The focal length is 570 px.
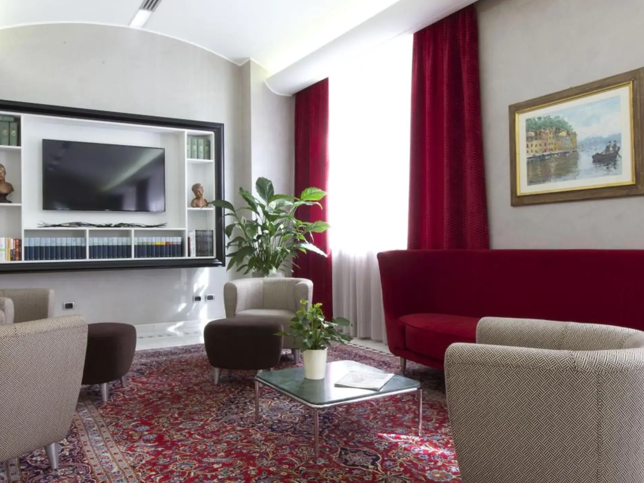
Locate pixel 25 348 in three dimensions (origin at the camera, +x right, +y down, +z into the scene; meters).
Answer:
(-1.11, 0.40, 2.08)

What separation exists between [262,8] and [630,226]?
146 inches

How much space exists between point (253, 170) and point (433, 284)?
290 centimetres

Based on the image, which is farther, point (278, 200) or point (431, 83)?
point (278, 200)

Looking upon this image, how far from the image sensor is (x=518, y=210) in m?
4.19

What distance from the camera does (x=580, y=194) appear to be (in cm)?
374

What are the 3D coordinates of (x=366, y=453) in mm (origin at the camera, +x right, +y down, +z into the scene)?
(201, 981, 2631)

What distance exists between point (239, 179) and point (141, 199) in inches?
46.6

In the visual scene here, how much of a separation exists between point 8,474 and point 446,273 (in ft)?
9.78

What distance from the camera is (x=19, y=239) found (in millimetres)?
5151

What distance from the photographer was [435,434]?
2887 mm

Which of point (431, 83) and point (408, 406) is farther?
point (431, 83)

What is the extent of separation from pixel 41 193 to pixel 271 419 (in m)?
3.70

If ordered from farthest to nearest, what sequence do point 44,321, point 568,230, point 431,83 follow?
point 431,83
point 568,230
point 44,321

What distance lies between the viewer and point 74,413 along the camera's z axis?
2.98m

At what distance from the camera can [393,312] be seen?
4204 millimetres

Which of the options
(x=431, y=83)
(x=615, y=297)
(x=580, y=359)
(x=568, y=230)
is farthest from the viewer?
(x=431, y=83)

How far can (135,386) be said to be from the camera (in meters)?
3.77

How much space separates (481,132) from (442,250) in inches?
38.8

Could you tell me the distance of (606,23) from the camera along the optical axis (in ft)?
11.8

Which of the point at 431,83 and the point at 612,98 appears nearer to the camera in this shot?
the point at 612,98

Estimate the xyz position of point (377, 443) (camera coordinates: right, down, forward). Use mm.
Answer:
(265, 977, 2765)

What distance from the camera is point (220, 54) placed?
6482mm
